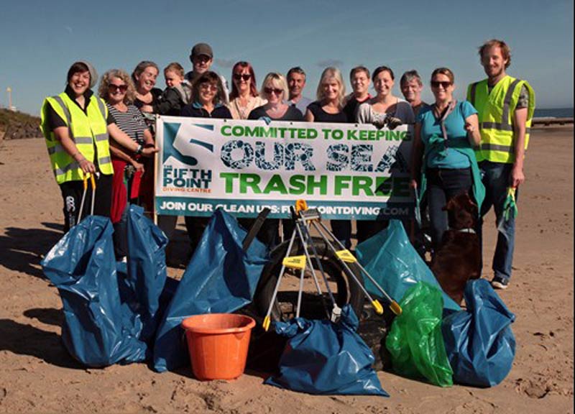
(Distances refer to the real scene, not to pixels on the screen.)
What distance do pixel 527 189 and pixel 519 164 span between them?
8423 mm

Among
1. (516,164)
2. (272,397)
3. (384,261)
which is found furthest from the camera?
(516,164)

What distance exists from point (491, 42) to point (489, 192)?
1.33 meters

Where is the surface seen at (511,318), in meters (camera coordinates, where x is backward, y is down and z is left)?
(-4.19, 0.67, -1.34)

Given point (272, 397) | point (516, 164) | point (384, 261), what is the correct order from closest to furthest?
point (272, 397), point (384, 261), point (516, 164)

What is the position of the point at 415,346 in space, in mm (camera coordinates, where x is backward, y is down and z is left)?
(-4281, 853, -787)

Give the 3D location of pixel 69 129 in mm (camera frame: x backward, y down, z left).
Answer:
(-5949, -664, 1859)

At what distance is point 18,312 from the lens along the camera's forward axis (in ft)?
18.4

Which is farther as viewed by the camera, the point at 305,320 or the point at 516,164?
the point at 516,164

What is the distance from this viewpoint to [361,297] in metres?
4.61

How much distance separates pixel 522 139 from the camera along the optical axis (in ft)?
19.9

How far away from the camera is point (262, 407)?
12.6ft

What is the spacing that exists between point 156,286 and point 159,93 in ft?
11.1

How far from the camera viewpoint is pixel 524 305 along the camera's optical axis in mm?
6031

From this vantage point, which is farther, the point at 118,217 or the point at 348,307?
the point at 118,217

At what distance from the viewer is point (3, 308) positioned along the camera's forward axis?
18.6 feet

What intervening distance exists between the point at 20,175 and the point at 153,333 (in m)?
12.5

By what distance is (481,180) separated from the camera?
630 cm

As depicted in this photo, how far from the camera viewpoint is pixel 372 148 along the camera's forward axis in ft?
22.0

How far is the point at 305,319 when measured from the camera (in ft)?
15.2

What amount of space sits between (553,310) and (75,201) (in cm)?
421

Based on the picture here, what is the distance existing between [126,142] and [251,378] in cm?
302

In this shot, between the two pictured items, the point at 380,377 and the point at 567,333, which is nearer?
the point at 380,377
